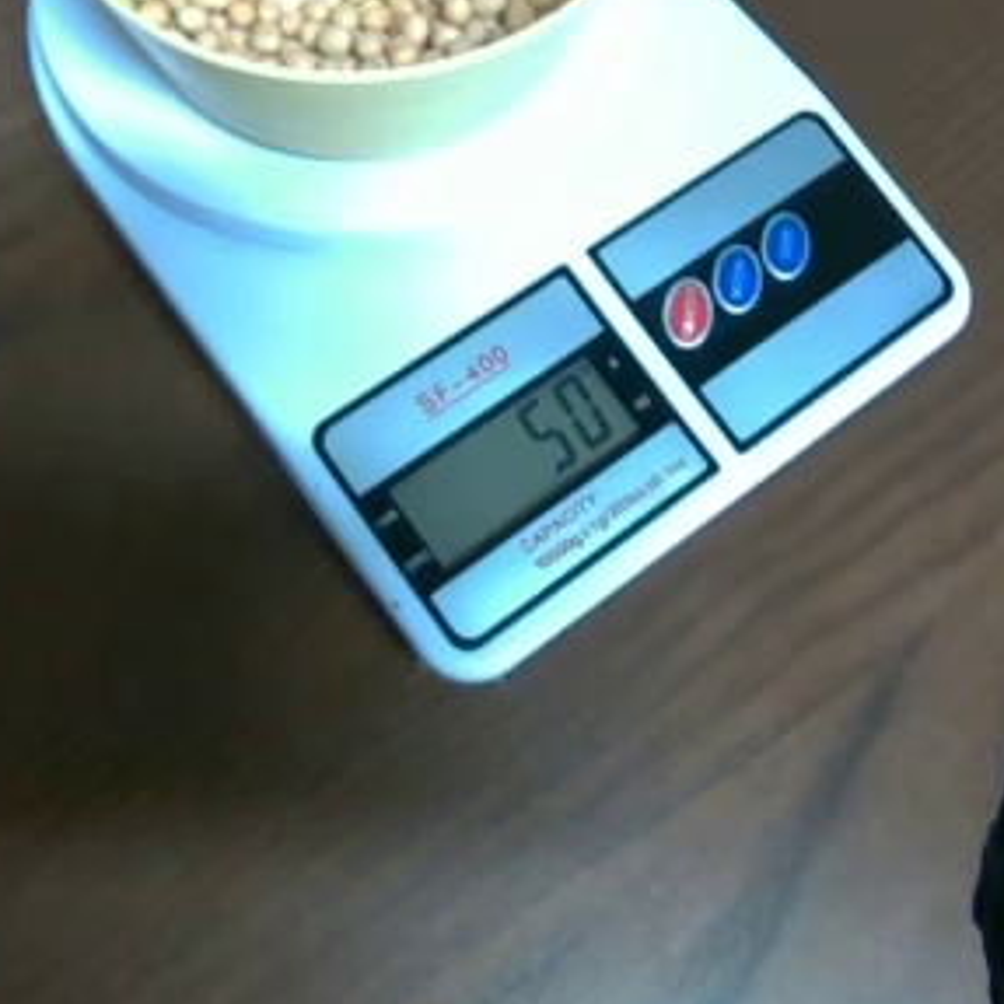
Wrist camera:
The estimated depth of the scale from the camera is 24.5 cm.
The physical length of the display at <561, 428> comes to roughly 5.1 cm.
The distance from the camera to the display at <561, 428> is 23.9 cm.
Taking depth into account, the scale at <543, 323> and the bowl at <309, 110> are 6.7 cm apart.
